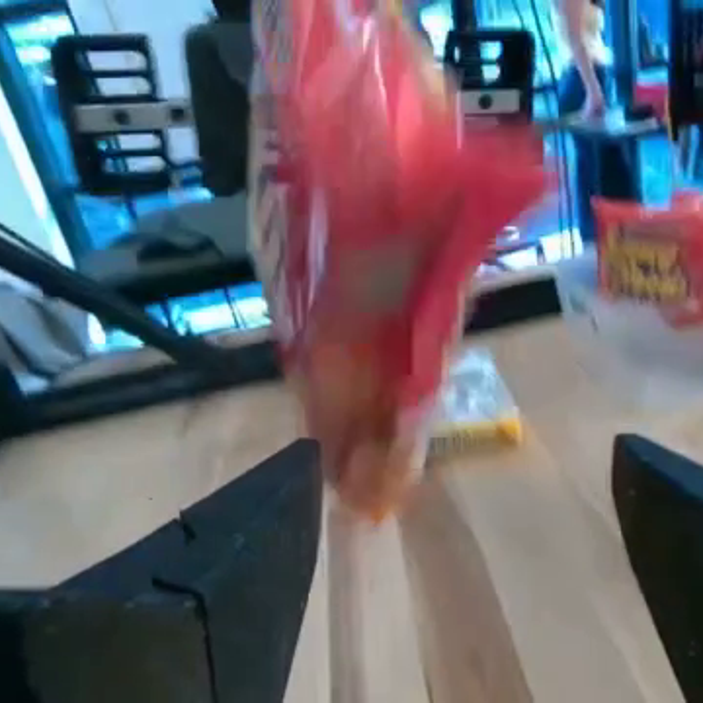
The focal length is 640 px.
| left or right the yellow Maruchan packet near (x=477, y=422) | right |
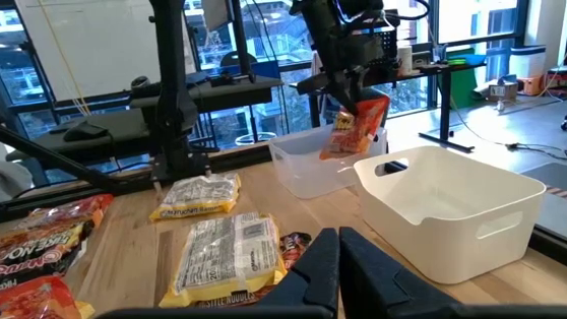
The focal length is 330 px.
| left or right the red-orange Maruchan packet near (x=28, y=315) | left |
